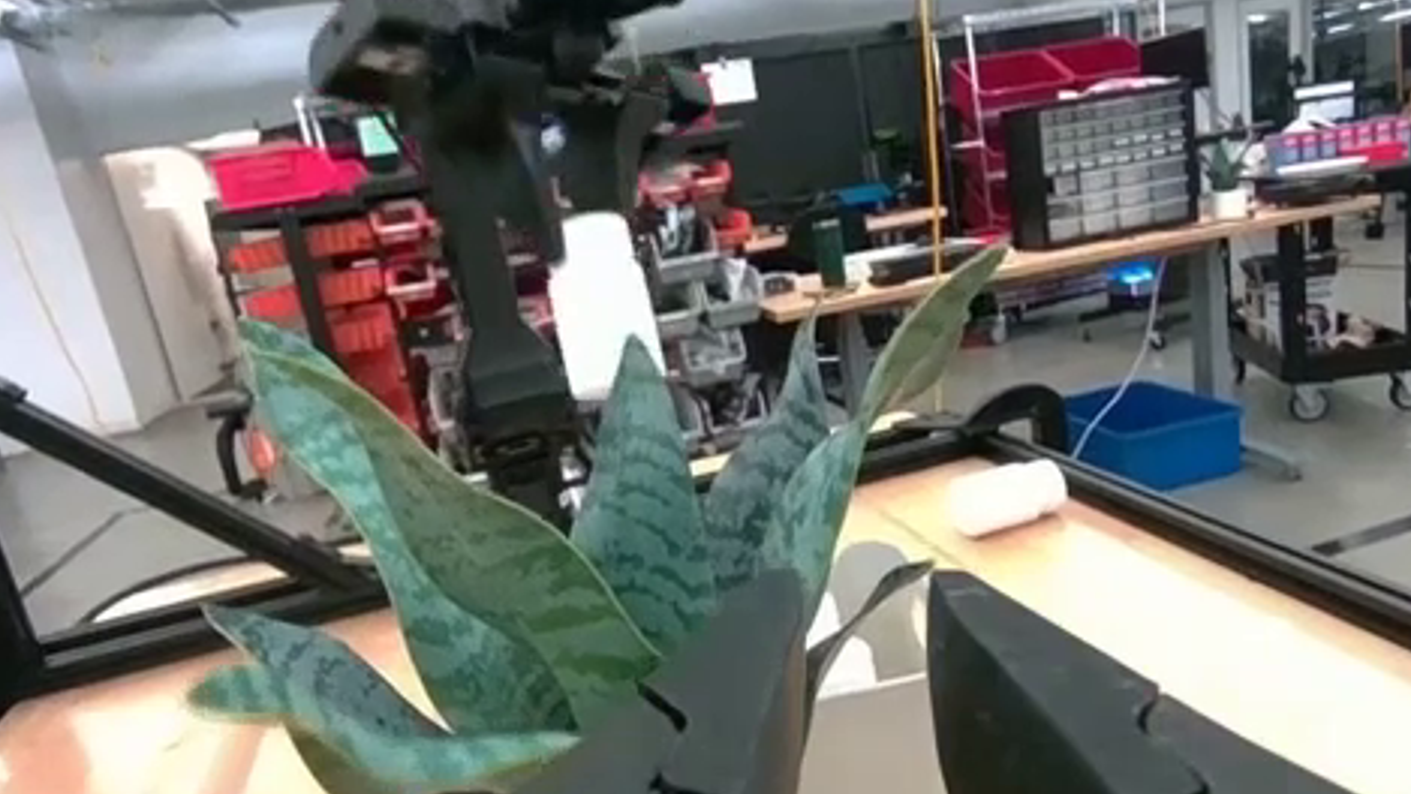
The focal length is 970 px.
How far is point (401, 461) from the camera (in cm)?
18.2
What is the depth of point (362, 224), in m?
2.507
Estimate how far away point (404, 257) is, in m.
2.396
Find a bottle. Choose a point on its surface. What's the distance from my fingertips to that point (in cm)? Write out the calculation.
Where the fingertips would meet: pixel (856, 606), depth ≈ 10.9 cm
Bottle: pixel (1003, 497), depth ≈ 65.8 cm
Forward = object depth − fingertip depth = 65.8 − 10.9 = 54.9 cm
Right of the fingertips ≈ 15.3 cm
Down from the fingertips ≈ 2.0 cm
Total distance = √(forward² + right² + down²) = √(54.9² + 15.3² + 2.0²) = 57.0 cm
